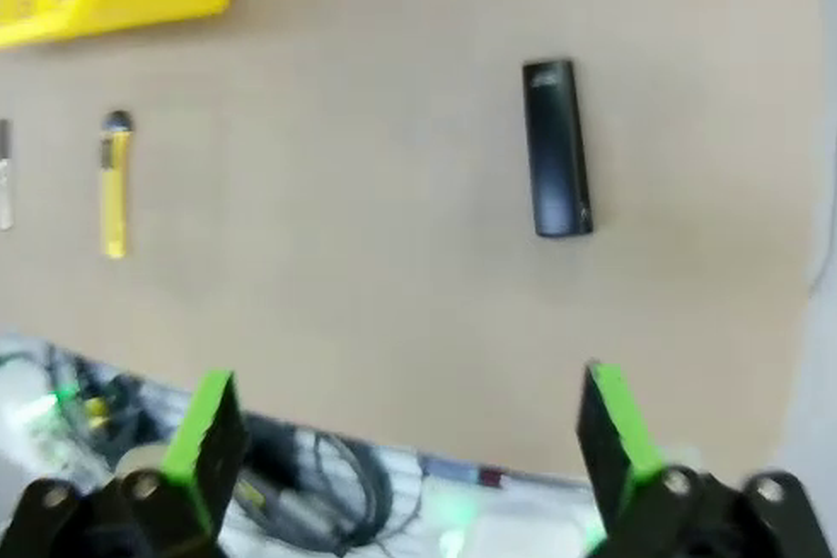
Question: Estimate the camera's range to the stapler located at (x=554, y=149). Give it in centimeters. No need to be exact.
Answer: 37

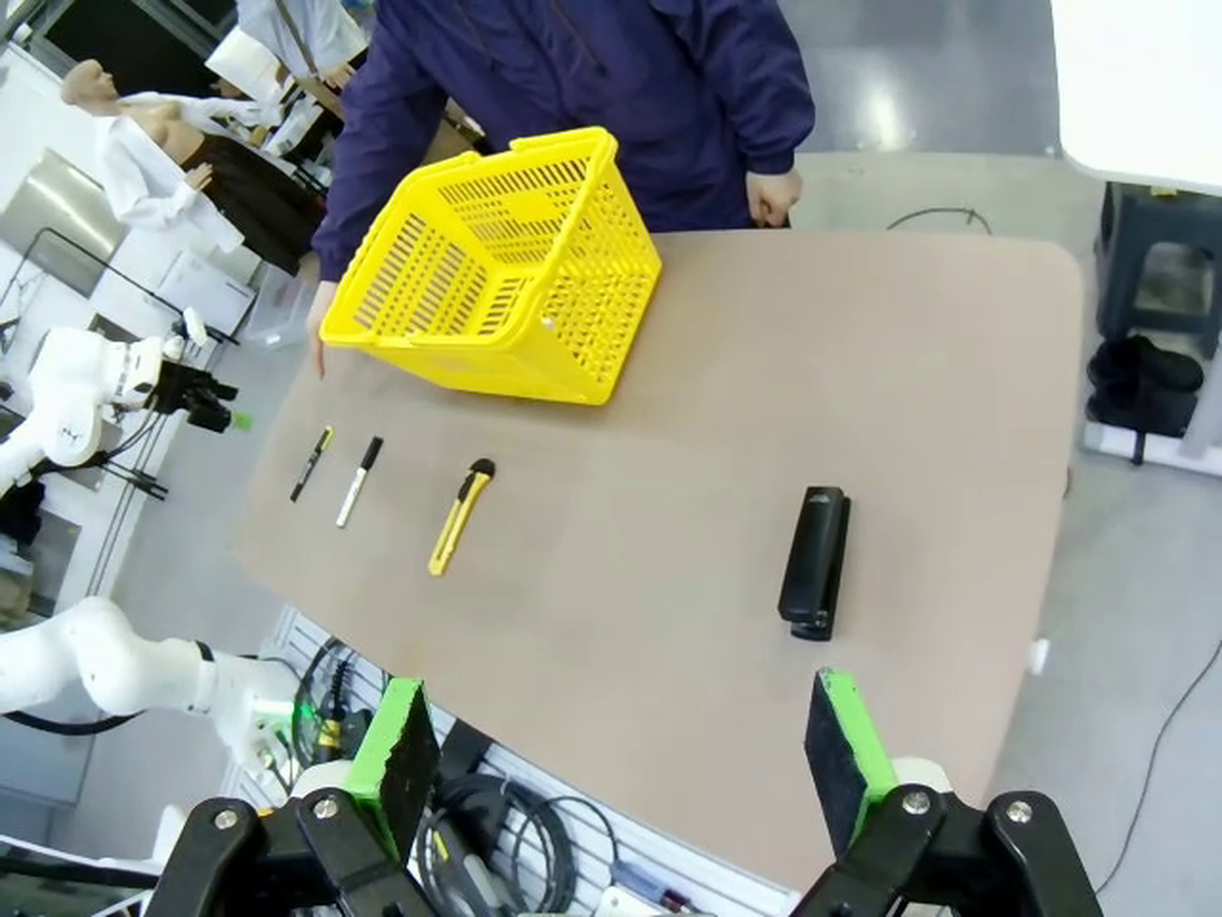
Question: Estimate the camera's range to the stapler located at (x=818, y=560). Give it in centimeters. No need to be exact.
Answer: 50

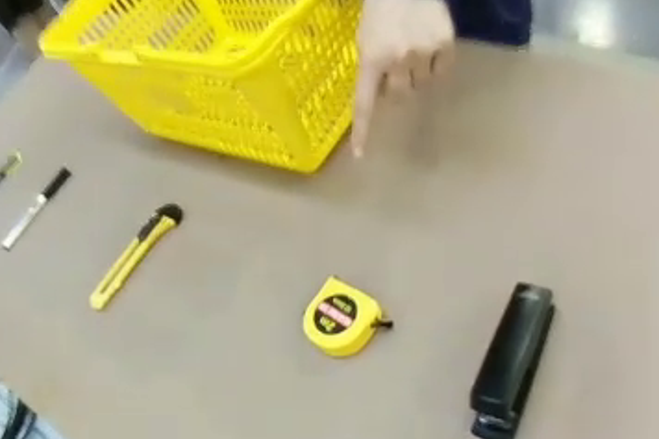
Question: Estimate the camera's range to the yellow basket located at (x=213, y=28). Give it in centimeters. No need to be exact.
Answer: 85

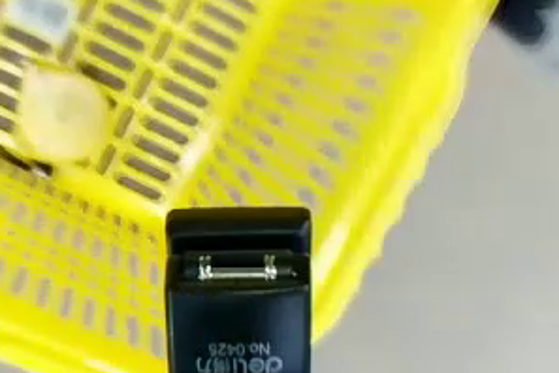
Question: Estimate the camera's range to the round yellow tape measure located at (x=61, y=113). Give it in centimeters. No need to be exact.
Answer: 40

